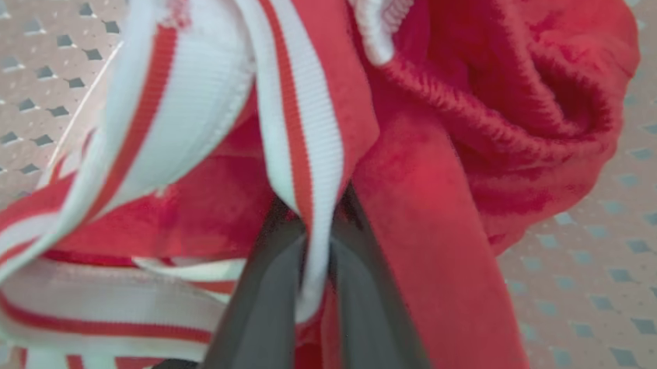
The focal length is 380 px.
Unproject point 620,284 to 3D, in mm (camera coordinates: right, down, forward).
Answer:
(115, 39, 156)

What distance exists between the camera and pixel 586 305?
162 mm

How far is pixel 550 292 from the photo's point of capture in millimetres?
175

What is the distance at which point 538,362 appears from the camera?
16.4 centimetres

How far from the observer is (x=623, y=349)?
14.4 centimetres

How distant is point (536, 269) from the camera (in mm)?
184

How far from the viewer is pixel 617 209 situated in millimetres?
169

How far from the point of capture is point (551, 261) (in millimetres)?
181

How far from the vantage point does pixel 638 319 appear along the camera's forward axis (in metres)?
0.14

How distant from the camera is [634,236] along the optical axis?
15.9cm
